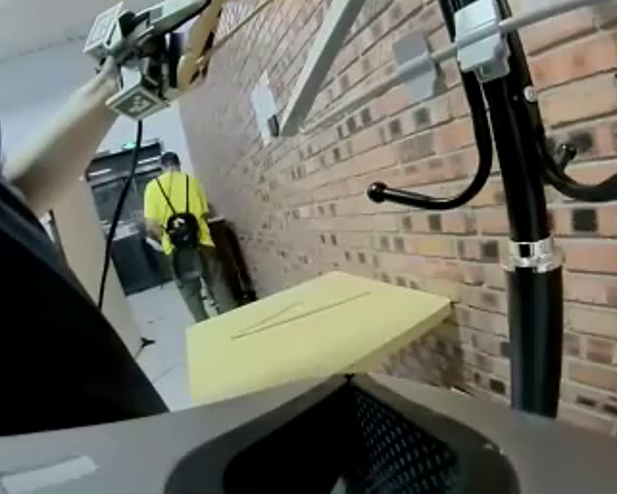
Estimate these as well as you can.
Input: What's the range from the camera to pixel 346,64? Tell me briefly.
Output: The z-distance from the camera to pixel 346,64 is 71.8 centimeters.
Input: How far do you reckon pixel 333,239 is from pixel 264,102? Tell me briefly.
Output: Taking depth into account, pixel 333,239 and pixel 264,102 are 78.9 centimeters apart.
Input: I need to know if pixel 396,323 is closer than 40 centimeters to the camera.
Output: nope
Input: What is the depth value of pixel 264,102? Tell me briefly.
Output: The distance between the lens and pixel 264,102 is 135.0 centimeters.
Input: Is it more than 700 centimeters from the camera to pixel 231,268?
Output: nope
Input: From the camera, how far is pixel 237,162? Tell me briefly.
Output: The camera sees pixel 237,162 at a depth of 217.0 centimeters.
